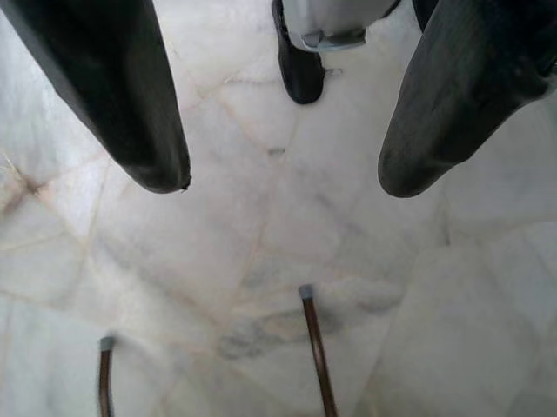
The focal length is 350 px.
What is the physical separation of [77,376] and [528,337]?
0.994m

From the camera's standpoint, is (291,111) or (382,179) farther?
(291,111)

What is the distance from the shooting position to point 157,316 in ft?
2.136

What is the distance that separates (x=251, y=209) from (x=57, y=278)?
0.391m

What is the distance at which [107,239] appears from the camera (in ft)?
2.083

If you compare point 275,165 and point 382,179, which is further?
point 275,165

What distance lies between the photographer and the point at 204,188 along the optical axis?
0.628m

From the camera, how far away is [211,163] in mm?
623

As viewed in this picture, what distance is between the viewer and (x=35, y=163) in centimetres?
61.5

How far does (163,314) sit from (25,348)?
27.7cm

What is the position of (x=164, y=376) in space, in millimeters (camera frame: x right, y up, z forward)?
(-223, -313, 663)

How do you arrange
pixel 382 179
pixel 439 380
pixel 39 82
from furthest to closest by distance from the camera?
pixel 439 380, pixel 39 82, pixel 382 179

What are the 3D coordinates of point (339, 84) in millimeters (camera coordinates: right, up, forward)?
(109, 235, 609)

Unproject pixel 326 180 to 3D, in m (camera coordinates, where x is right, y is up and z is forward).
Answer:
(0.089, 0.066, 0.633)

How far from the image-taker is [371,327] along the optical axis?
26.58 inches

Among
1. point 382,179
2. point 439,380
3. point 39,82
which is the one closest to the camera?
point 382,179

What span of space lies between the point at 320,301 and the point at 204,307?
0.221m

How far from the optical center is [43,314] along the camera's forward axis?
648 millimetres

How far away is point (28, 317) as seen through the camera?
64.8cm

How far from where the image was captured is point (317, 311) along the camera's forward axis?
2.164 ft

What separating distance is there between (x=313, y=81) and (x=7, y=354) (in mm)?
775

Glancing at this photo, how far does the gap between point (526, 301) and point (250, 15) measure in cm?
83.6
